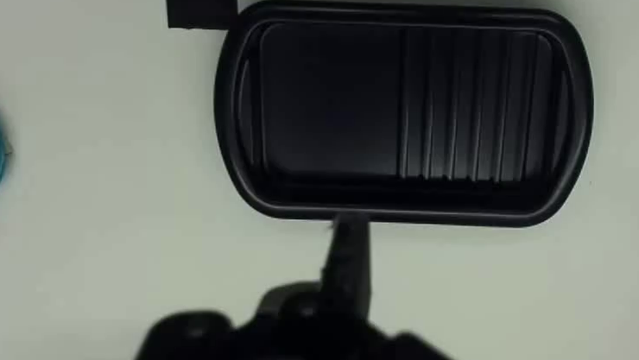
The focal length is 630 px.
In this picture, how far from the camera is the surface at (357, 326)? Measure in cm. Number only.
11.2
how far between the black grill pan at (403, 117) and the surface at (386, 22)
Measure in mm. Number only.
70
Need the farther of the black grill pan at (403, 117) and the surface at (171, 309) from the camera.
surface at (171, 309)
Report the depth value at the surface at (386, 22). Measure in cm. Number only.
42.9
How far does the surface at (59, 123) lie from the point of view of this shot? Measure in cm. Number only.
50.2
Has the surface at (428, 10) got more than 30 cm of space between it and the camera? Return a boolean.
True
